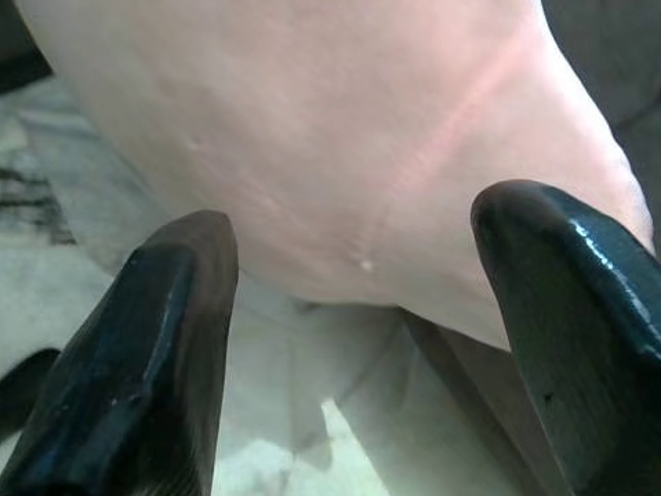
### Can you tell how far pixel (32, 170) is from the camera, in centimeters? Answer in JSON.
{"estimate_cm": 78.6}

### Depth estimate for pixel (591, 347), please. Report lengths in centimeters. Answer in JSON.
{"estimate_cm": 6.6}

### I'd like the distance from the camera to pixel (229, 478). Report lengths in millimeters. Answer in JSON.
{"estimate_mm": 625}

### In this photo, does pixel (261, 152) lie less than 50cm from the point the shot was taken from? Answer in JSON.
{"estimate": true}

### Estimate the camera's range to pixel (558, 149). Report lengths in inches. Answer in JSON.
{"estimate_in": 7.4}

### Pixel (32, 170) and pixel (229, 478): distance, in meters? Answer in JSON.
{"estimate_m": 0.521}

